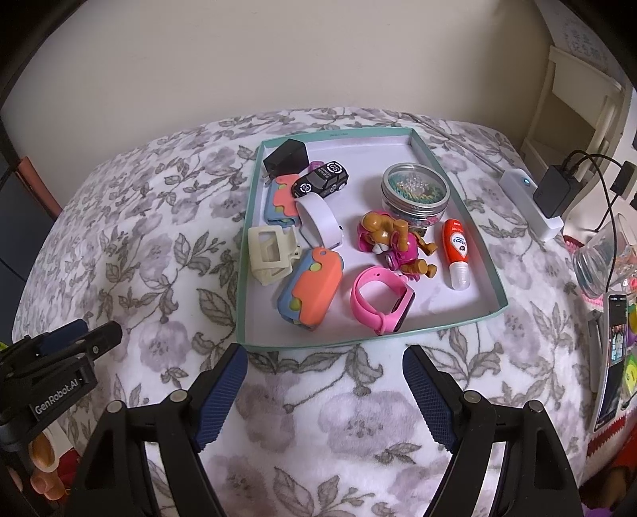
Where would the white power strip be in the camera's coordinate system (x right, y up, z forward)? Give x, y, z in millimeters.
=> (272, 135, 244)
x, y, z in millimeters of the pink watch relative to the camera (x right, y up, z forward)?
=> (42, -30, 164)
